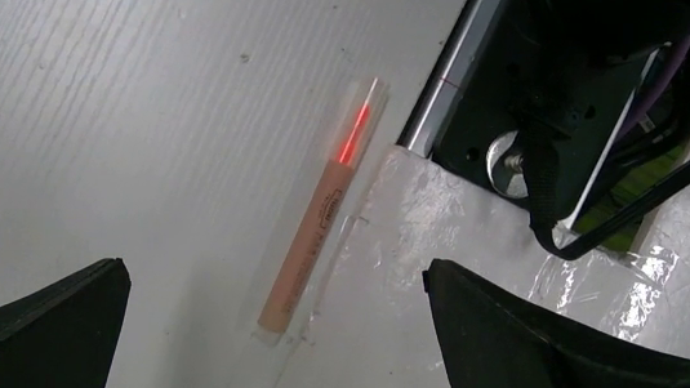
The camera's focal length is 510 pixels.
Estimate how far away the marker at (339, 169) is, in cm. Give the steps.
Real size ≈ 11.7 cm
Edge pixels: (272, 333), (376, 79)
Size in the image = √((376 - 272)² + (333 - 79)²) = 274 px
Depth = focal length · real size / size in the image = 510 · 11.7 / 274 = 21.8 cm
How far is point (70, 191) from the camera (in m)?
0.201
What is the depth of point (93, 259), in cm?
20.5
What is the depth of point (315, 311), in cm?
21.8
